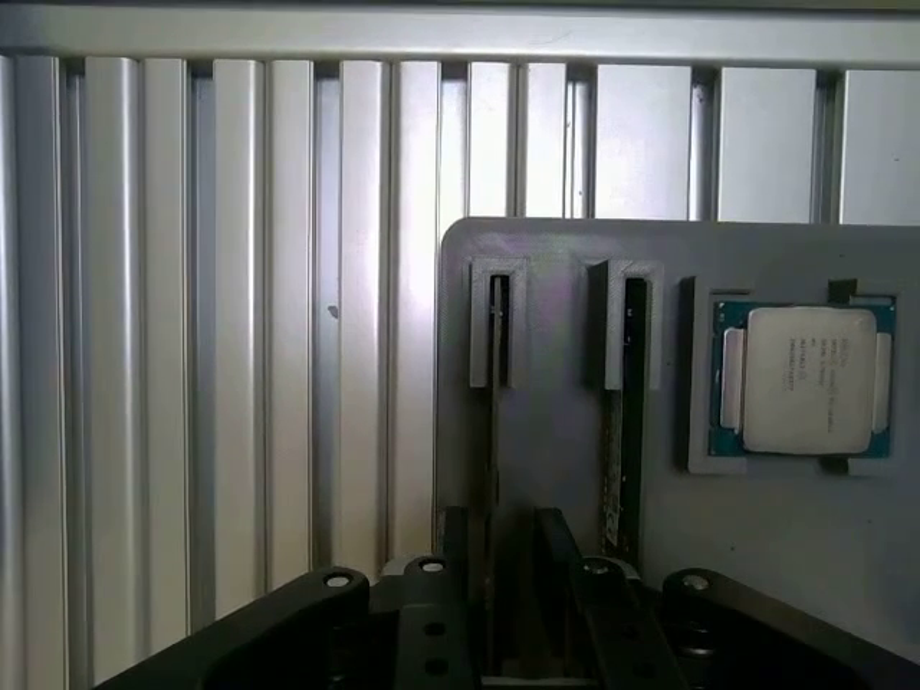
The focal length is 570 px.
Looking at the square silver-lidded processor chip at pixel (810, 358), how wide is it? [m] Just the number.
0.037

